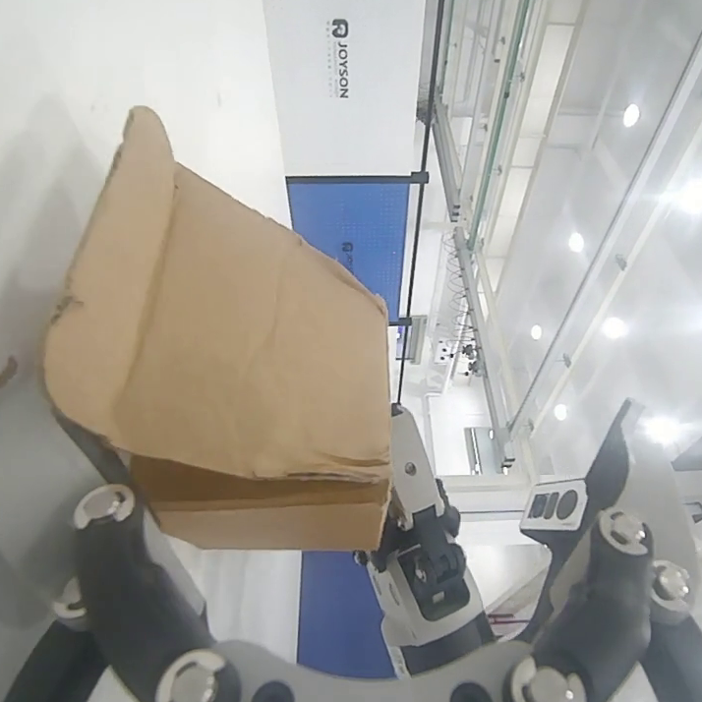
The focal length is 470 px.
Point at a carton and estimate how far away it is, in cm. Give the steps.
Pixel: (229, 333)
Edge pixels: (75, 253), (385, 507)
Span in the image = √((385 - 75)² + (507 - 253)²) = 401 px
Real span ≈ 8.9 cm
Depth = focal length × real span / span in the image = 470 × 8.9 / 401 = 10.4 cm
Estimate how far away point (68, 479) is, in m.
0.083
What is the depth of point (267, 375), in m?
0.111
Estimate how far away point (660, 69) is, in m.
4.099
